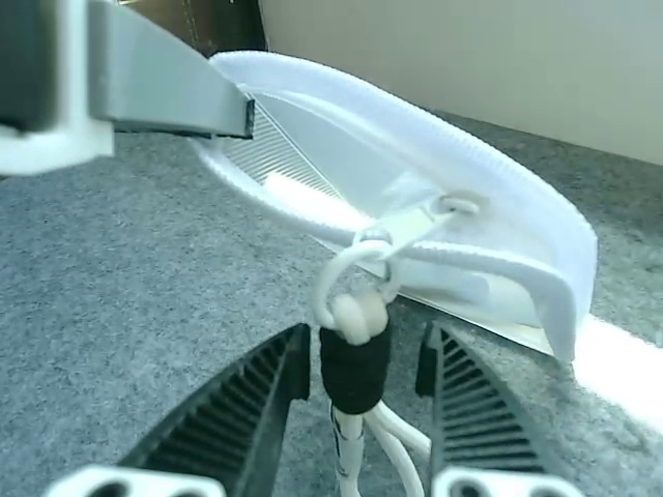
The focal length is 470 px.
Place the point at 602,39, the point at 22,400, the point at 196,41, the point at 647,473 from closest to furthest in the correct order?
1. the point at 647,473
2. the point at 22,400
3. the point at 602,39
4. the point at 196,41

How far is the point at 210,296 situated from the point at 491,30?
0.359m

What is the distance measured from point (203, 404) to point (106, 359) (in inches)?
9.80

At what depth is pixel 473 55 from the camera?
0.477 m

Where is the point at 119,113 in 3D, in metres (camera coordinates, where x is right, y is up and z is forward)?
(-0.046, 0.028, 0.096)

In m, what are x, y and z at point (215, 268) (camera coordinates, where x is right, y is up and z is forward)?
(-0.098, -0.015, 0.359)

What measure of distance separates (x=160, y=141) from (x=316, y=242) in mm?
298

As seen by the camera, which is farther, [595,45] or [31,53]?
[595,45]

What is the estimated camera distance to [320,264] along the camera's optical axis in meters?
0.350

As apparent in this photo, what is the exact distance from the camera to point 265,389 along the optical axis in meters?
0.104

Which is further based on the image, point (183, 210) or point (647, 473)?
point (183, 210)

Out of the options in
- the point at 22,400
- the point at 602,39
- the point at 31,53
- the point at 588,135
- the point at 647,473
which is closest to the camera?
the point at 31,53

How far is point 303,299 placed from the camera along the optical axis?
32.4 centimetres

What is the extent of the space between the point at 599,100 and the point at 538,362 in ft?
0.889

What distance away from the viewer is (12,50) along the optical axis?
81mm

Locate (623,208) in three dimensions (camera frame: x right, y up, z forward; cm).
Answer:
(21.6, 3.1, 36.3)

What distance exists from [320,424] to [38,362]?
0.649ft

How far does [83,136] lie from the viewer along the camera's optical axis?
0.093 meters

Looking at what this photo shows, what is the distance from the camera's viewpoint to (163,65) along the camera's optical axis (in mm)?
105

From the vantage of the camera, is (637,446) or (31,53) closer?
(31,53)

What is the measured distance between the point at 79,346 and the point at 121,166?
0.264 m

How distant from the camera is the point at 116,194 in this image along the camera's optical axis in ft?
1.537

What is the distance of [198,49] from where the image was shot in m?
0.679
